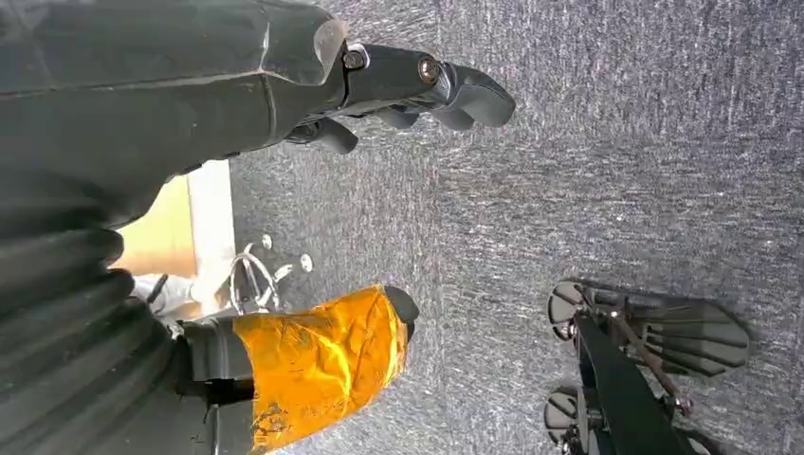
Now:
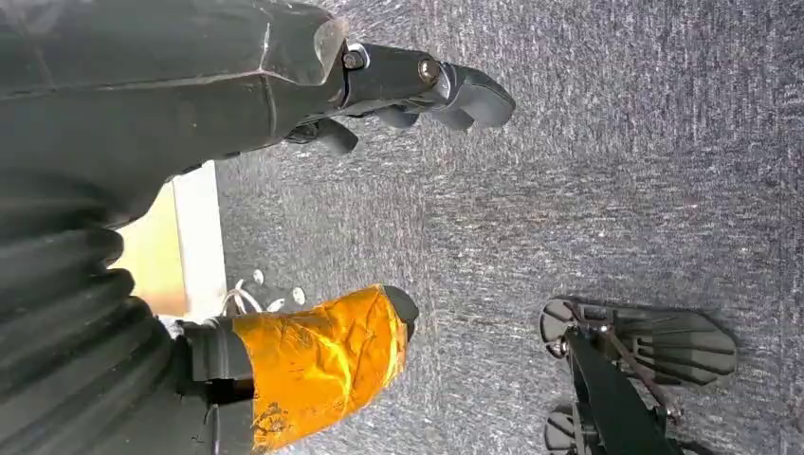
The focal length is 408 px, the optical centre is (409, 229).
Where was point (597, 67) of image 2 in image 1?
[631, 41]
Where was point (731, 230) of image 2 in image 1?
[758, 222]
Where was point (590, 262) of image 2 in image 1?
[605, 245]
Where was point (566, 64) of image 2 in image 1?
[597, 37]
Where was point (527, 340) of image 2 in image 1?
[534, 320]
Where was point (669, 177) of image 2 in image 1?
[697, 162]
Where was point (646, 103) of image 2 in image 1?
[680, 82]
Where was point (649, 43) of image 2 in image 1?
[691, 16]
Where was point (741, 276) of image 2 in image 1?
[763, 269]
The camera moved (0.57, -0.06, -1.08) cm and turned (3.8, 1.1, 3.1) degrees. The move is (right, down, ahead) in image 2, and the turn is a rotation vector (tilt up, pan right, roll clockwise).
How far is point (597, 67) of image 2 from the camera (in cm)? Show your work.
In image 1: (631, 41)
Lens distortion: small
Corrected for the turn = (631, 41) rotated by (-3.8, -1.1, -3.1) degrees = (606, 64)
Parallax in x = 606 − 597 = 9 px, too small to triangulate
Depth ≈ 53.6 cm
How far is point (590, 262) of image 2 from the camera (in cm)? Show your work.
In image 1: (605, 245)
Lens distortion: small
Corrected for the turn = (605, 245) rotated by (-3.8, -1.1, -3.1) degrees = (597, 262)
Parallax in x = 597 − 590 = 7 px, too small to triangulate
Depth ≈ 57.9 cm
